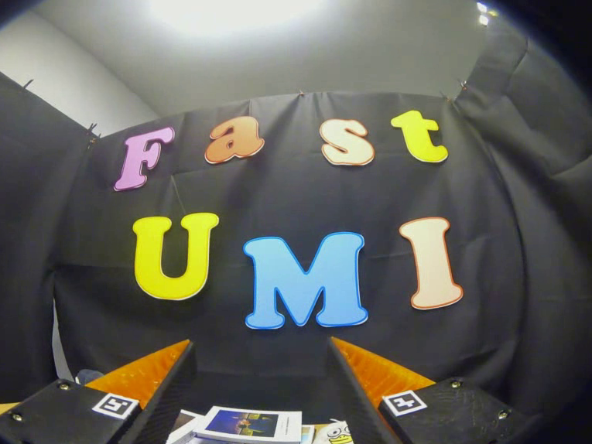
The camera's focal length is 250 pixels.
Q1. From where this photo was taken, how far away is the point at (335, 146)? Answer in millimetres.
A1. 898mm.

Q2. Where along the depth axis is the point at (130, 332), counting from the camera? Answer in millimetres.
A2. 695mm.

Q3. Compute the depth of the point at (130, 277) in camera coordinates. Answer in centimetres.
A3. 78.4cm.

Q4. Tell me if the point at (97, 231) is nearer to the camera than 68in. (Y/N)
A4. Y.

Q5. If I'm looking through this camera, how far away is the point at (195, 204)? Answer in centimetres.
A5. 87.1cm.

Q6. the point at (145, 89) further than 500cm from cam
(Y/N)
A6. N.

